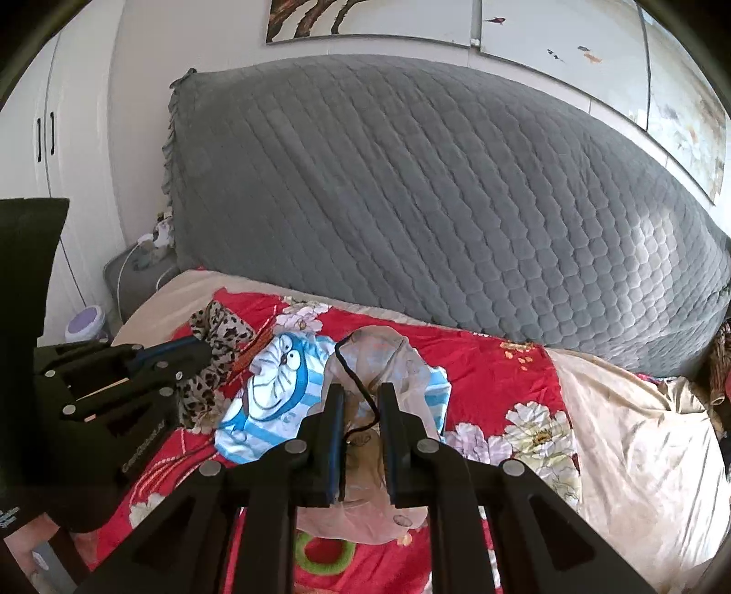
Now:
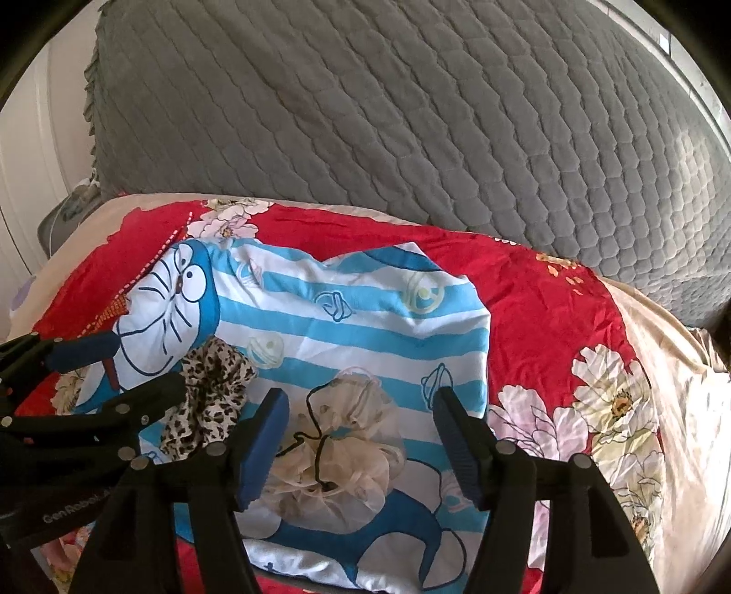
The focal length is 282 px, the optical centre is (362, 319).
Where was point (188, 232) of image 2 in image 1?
[277, 321]
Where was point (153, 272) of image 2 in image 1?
[268, 350]
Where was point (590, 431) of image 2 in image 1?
[513, 450]
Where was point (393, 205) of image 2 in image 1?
[408, 309]
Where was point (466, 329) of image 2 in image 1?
[438, 393]
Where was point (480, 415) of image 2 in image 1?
[438, 431]
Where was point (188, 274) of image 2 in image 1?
[291, 355]
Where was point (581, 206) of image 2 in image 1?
[543, 301]
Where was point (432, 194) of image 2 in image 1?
[434, 302]
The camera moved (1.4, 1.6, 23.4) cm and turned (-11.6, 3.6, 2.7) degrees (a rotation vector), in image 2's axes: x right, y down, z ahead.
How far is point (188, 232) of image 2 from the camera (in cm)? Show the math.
In image 1: (277, 321)
Lens distortion: too large to triangulate
Depth ≈ 30.5 cm
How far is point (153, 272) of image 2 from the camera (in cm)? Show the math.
In image 1: (268, 350)
Lens distortion: too large to triangulate
Depth ≈ 21.3 cm
